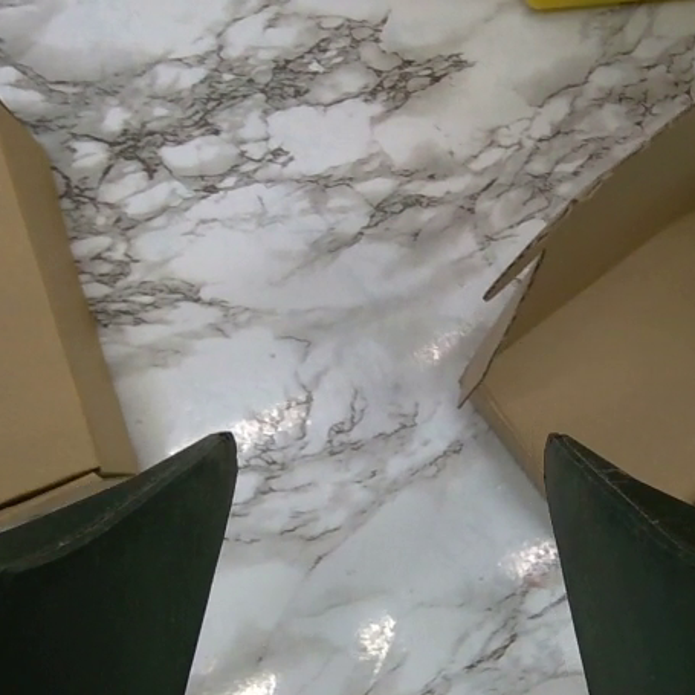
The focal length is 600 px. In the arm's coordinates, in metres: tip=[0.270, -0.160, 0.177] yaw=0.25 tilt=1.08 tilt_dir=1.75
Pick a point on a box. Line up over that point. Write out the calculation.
Box: pixel (682, 332)
Where the gripper would land: (358, 472)
Offset right in the picture ≈ 0.182 m
Offset up in the picture ≈ 0.079 m
Picture right, in the arm's axes = (cos(yaw), sin(yaw)) = (cos(0.25), sin(0.25)) = (0.969, 0.247)
Picture up, in the arm's axes = (-sin(yaw), cos(yaw)) = (-0.247, 0.969)
Move = offset right * picture right + offset up * picture up = 0.182 * (0.969, 0.247) + 0.079 * (-0.247, 0.969) = (0.157, 0.122) m
Goal = tip + move = (0.270, -0.160) + (0.157, 0.122) = (0.427, -0.038) m
Distance to move = sqrt(0.157^2 + 0.122^2) = 0.199 m
Lined up to begin with (within 0.02 m)? 0.199 >= 0.02, so no
